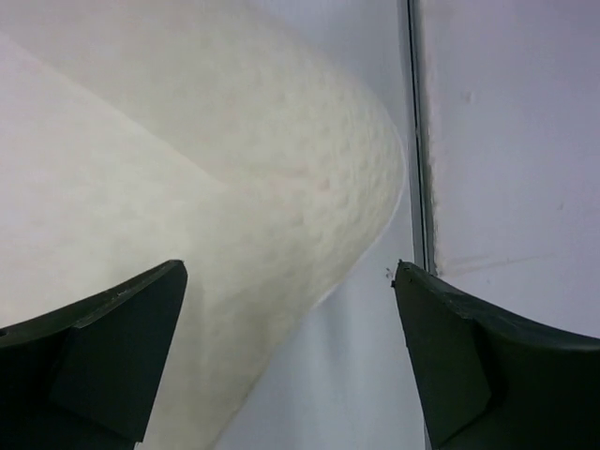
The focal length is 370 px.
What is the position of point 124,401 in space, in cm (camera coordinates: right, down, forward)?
(-5.0, 4.8, 10.2)

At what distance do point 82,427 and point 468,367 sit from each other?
9.1cm

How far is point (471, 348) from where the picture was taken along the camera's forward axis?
0.083 metres

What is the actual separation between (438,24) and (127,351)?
349mm

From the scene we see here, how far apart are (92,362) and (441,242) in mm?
308

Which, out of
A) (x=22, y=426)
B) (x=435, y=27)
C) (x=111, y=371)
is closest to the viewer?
(x=22, y=426)

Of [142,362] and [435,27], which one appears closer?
[142,362]

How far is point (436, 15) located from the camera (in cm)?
31.8

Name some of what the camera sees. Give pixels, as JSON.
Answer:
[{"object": "rail", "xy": [417, 142]}, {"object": "pillow", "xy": [188, 187]}]

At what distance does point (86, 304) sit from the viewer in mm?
99

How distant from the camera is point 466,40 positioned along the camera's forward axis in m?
0.325

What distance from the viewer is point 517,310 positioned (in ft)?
1.170

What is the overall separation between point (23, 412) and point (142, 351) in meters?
0.047

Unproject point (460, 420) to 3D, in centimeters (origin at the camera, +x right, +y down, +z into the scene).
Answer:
(3.9, 4.7, 8.9)

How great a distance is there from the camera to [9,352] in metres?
0.063

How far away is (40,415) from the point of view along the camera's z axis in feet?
0.233

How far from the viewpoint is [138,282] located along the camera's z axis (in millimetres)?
119

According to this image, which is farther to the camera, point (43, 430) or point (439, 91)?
point (439, 91)
